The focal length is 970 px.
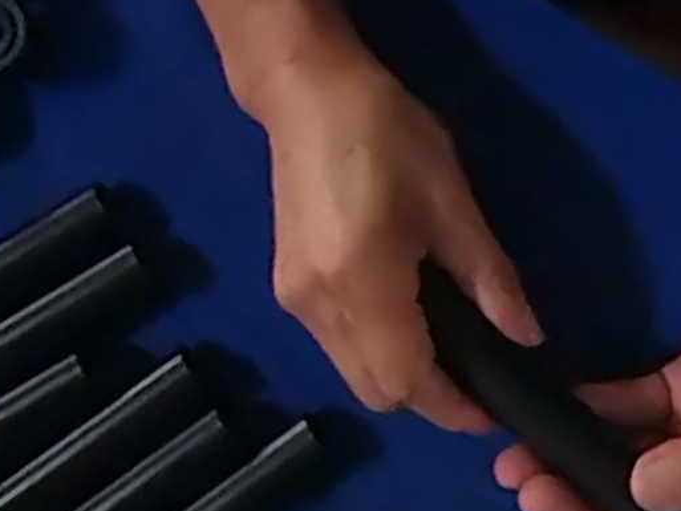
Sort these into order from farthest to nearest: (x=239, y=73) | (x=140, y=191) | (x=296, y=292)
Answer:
1. (x=140, y=191)
2. (x=239, y=73)
3. (x=296, y=292)

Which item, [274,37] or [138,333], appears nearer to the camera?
[274,37]

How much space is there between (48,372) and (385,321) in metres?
0.157

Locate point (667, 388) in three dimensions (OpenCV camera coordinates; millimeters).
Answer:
(125, 51, 367)

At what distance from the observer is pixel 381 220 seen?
1.049ft

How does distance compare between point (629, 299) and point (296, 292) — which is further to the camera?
point (629, 299)

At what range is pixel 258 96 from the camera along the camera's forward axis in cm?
36.8

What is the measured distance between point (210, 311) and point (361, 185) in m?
0.113

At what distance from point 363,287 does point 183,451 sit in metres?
0.128

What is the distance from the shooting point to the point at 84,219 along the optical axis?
40.3 cm

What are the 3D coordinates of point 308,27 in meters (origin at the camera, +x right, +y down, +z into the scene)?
(-0.011, -0.081, 0.346)

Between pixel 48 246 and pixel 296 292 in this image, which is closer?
pixel 296 292

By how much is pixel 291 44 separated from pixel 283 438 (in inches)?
6.10

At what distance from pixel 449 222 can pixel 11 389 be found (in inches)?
7.47

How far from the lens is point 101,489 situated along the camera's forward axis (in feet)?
1.316

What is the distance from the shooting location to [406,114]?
1.136 ft

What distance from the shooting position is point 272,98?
0.359 meters

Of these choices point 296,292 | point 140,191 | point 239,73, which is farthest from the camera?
point 140,191

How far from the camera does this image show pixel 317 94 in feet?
1.123

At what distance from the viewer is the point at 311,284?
1.095ft

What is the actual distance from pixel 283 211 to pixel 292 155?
20mm

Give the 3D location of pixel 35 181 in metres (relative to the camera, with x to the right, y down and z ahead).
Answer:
(-0.122, -0.031, 0.406)

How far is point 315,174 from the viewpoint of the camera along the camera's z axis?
0.339 m
